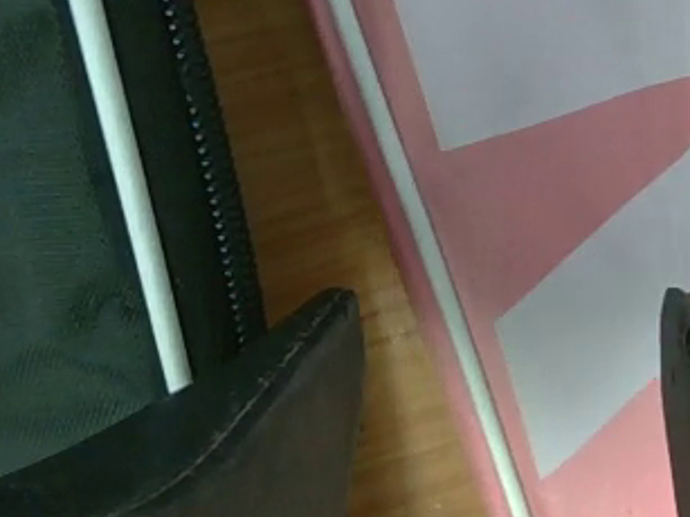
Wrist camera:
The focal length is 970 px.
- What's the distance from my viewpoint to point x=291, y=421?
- Looks like 10.8 cm.
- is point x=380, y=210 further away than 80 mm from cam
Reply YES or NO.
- YES
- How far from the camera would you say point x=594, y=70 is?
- I'd estimate 13.5 cm.
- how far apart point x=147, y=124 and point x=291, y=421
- My estimate is 5.2 cm.
